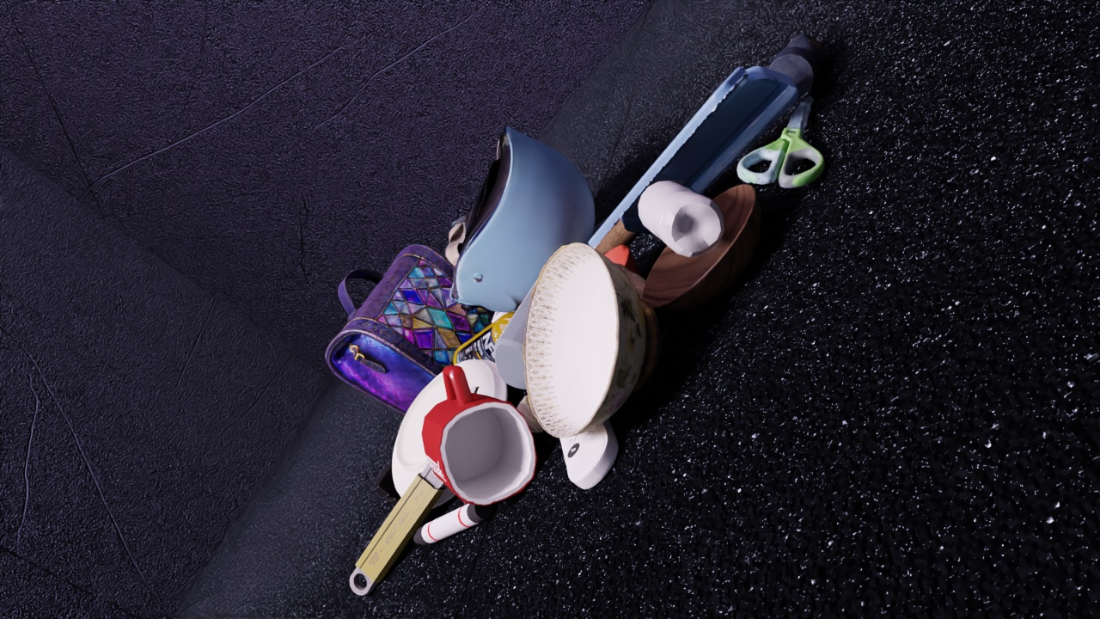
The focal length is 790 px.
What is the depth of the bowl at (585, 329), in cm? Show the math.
Edge pixels: (575, 243), (575, 436)
Real size ≈ 14.4 cm
Size in the image = 436 − 243 = 193 px
Depth = focal length × real size ÷ size in the image = 790 × 14.4 ÷ 193 = 58.9 cm
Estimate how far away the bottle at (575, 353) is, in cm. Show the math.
Edge pixels: (583, 243), (564, 438)
Real size ≈ 16.9 cm
Size in the image = √((583 − 564)² + (438 − 243)²) = 196 px
Depth = focal length × real size ÷ size in the image = 790 × 16.9 ÷ 196 = 68.1 cm
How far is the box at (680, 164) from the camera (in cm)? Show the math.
Edge pixels: (594, 247), (772, 70)
Real size ≈ 22.4 cm
Size in the image = √((772 − 594)² + (247 − 70)²) = 251 px
Depth = focal length × real size ÷ size in the image = 790 × 22.4 ÷ 251 = 70.5 cm
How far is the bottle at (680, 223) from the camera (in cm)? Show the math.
Edge pixels: (647, 187), (714, 243)
Real size ≈ 6.8 cm
Size in the image = √((714 − 647)² + (243 − 187)²) = 87 px
Depth = focal length × real size ÷ size in the image = 790 × 6.8 ÷ 87 = 61.7 cm
